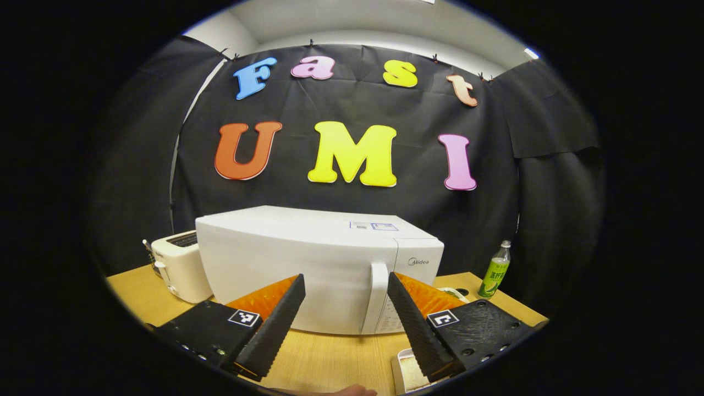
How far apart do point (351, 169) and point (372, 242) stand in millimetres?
488

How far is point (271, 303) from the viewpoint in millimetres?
90

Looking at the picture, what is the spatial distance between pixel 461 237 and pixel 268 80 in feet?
4.09

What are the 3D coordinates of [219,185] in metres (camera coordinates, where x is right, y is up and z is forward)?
(-0.543, 0.069, 0.582)

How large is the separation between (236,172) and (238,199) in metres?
0.12

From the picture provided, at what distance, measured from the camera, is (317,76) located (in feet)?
2.10

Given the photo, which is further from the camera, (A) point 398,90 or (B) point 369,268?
(A) point 398,90

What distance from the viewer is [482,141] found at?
2.127 ft

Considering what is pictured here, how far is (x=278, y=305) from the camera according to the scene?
89 mm

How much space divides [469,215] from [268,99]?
1.09 metres

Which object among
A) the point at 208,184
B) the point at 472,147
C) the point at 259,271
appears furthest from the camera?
the point at 472,147

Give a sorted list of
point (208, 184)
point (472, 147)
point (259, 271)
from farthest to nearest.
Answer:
point (472, 147) → point (208, 184) → point (259, 271)

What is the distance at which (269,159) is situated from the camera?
0.63 m

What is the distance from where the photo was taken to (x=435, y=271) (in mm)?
217

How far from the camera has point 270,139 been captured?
62.7 cm

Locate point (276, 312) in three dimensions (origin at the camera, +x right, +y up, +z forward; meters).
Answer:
(-0.044, -0.078, 0.079)

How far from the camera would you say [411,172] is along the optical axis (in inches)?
25.91

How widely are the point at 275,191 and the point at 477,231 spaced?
0.90 metres

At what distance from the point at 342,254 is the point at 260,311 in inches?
5.57

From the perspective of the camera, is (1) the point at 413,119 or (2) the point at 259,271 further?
(1) the point at 413,119

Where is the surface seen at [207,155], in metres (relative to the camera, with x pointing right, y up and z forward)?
(-0.630, 0.226, 0.565)

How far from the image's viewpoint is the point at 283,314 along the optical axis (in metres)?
0.09

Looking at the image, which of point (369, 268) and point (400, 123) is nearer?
point (369, 268)
